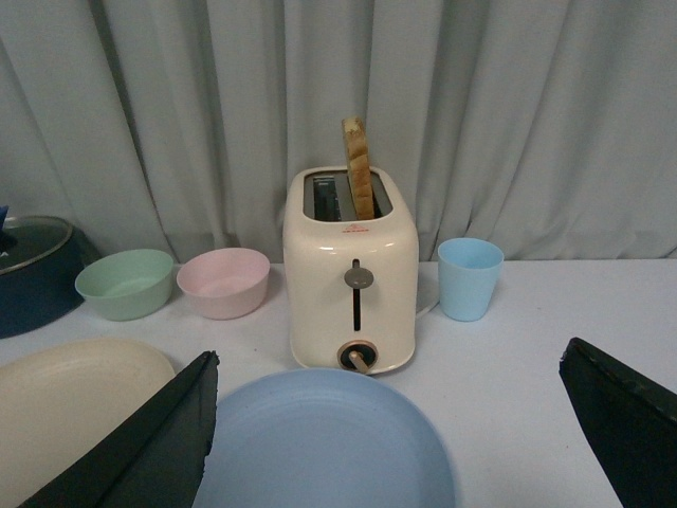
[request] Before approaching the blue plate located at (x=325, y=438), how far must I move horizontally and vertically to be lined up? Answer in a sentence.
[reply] In its own frame, the gripper should go toward the blue plate located at (x=325, y=438) by 2.1 cm left and 25.3 cm down.
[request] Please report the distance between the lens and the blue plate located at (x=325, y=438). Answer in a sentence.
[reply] The depth of the blue plate located at (x=325, y=438) is 37.0 cm.
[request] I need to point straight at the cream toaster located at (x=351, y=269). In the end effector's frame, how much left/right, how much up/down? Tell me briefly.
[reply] Move the gripper 0.2 cm right and 11.5 cm down.
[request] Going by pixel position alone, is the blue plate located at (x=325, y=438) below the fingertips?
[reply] Yes.
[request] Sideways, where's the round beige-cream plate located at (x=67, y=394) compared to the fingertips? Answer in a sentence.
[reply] Measured left/right from the fingertips, the round beige-cream plate located at (x=67, y=394) sits 28.2 cm left.
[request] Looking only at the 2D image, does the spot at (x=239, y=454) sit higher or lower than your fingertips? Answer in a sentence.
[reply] The spot at (x=239, y=454) is lower in the 2D image.
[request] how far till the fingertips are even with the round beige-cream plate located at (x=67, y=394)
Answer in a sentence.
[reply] Moving straight along its axis, the tool tip reaches the level of the round beige-cream plate located at (x=67, y=394) after 21.9 cm.
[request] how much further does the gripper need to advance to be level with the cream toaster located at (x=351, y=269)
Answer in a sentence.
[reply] Projected onto the approach axis, the distance from the fingertips to the cream toaster located at (x=351, y=269) comes to 22.7 cm.
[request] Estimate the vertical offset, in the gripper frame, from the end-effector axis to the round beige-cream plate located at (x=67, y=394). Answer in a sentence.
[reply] Relative to where the jaws point in the wrist view, the round beige-cream plate located at (x=67, y=394) is 25.8 cm down.
